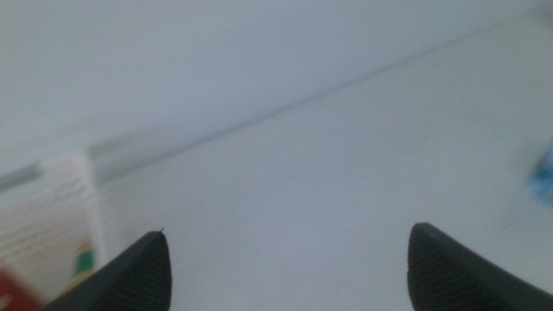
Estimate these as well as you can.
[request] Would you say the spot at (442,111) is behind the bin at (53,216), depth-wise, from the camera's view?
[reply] yes
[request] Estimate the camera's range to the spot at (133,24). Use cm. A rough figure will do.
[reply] 48 centimetres
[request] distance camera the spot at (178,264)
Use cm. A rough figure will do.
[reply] 52 centimetres
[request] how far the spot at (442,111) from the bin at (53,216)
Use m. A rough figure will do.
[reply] 0.61 metres
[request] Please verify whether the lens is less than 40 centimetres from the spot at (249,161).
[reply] no
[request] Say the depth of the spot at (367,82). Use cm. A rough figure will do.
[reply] 74 centimetres
